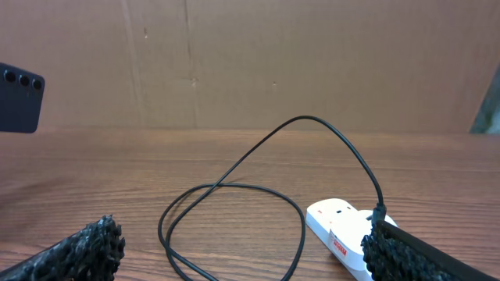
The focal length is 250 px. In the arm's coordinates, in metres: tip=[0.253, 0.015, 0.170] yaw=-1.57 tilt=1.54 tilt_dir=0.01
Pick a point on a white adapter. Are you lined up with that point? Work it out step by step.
White adapter: at (339, 223)
Going straight down, the gripper lands: below the picture
Error right in the picture ≈ 0.097 m
Error up in the picture ≈ 0.137 m
Picture right, in the arm's axes = (cos(yaw), sin(yaw)) = (cos(-1.57), sin(-1.57)) = (0.001, -1.000)
Picture up, in the arm's axes = (-sin(yaw), cos(yaw)) = (1.000, 0.001)
Move = error right × picture right + error up × picture up = 0.097 × (0.001, -1.000) + 0.137 × (1.000, 0.001) = (0.137, -0.097) m
Goal = tip + move = (0.253, 0.015) + (0.137, -0.097) = (0.390, -0.082) m
Distance to move = √(0.137² + (-0.097)²) = 0.168 m
Lined up (within 0.02 m)? 0.168 ≥ 0.02, so no
